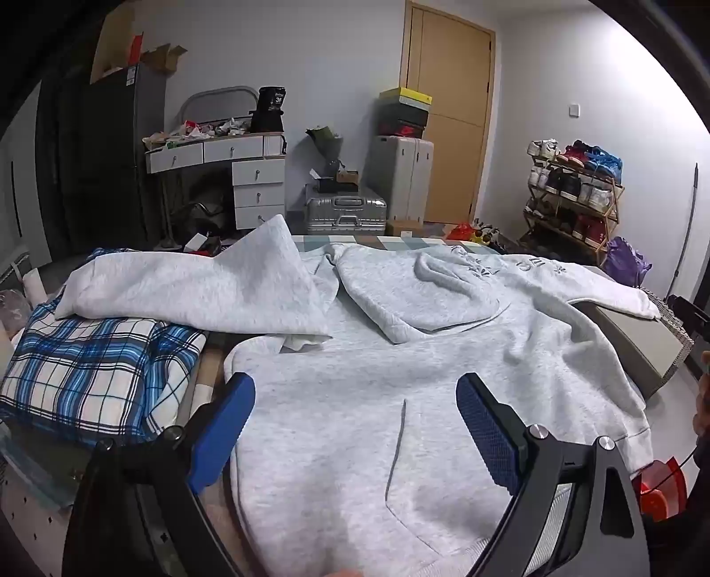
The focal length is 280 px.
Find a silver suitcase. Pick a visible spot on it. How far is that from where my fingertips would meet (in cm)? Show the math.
Where the fingertips would meet: at (355, 374), depth: about 13.1 cm
Silver suitcase: at (360, 213), depth: about 144.3 cm
Ahead = object depth - fingertip depth = 144.3 - 13.1 = 131.2 cm
Right of the fingertips: about 2.8 cm
Down from the fingertips: about -52.5 cm
Distance = sqrt(ahead^2 + right^2 + down^2) = sqrt(131.2^2 + 2.8^2 + (-52.5)^2) = 141.3 cm
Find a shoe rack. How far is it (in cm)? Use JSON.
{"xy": [582, 209], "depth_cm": 100.1}
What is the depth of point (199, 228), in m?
1.545
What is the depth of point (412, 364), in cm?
24.4
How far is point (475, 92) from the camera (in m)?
1.598
